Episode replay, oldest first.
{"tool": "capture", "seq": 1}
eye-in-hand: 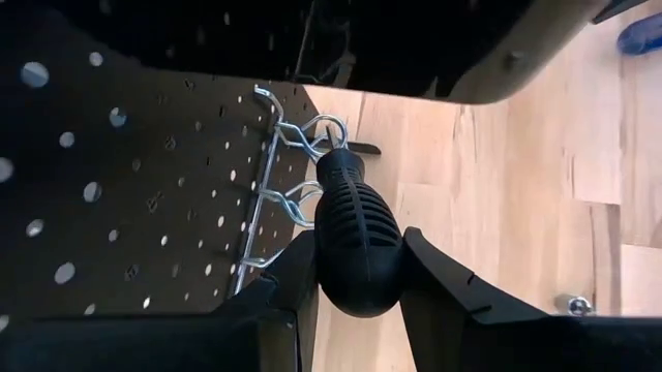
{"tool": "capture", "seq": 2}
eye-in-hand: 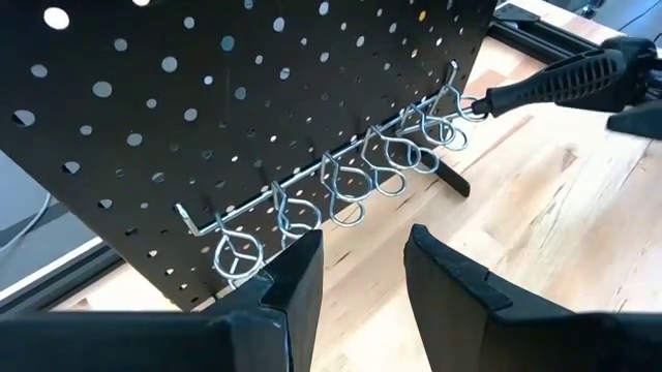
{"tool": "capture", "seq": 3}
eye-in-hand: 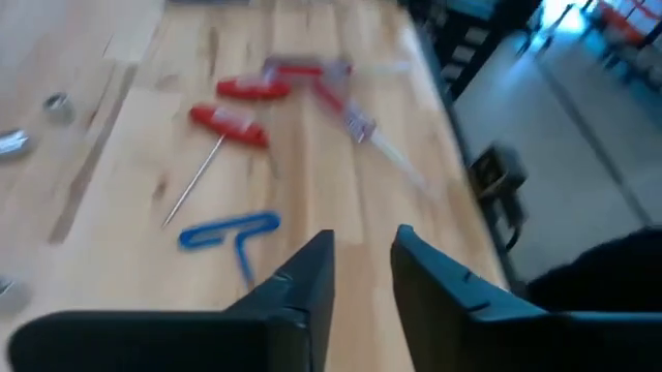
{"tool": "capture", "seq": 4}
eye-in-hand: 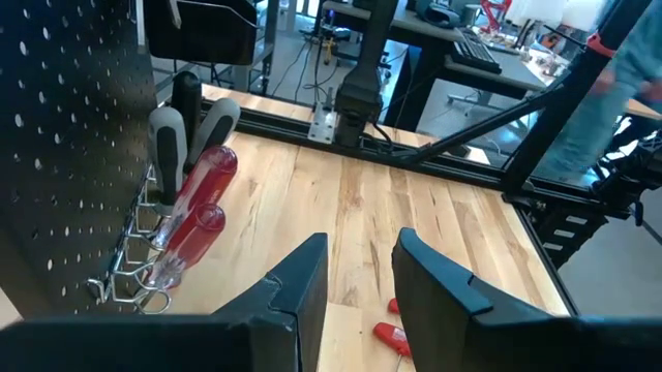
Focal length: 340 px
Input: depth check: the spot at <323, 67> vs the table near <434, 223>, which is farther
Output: the spot at <323, 67>
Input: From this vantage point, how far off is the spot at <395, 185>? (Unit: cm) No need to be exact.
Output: 65 cm
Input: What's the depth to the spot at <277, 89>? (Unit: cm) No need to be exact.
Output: 267 cm
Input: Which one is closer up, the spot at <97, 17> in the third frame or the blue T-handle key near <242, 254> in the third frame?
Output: the blue T-handle key near <242, 254> in the third frame
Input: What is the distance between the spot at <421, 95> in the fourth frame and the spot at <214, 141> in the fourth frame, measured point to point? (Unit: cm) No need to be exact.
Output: 98 cm
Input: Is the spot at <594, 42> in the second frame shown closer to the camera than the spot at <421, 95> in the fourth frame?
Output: yes
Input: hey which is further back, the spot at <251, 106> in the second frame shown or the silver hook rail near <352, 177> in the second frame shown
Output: the silver hook rail near <352, 177> in the second frame shown
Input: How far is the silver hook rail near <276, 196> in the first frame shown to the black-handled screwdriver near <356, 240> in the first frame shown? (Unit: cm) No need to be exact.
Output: 14 cm
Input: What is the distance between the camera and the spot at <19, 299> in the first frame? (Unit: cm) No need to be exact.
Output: 9 cm
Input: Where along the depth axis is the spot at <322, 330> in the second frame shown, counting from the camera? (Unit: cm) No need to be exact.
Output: 27 cm
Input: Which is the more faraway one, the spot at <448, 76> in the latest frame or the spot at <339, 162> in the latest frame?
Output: the spot at <448, 76> in the latest frame
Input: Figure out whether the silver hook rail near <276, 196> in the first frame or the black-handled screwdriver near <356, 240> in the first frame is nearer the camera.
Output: the black-handled screwdriver
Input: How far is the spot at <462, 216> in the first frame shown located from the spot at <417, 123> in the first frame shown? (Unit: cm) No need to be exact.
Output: 9 cm
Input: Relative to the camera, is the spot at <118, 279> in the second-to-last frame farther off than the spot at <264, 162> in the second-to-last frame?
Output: no
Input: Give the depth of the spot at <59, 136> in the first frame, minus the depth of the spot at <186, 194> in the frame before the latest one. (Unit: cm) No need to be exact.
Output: -18 cm
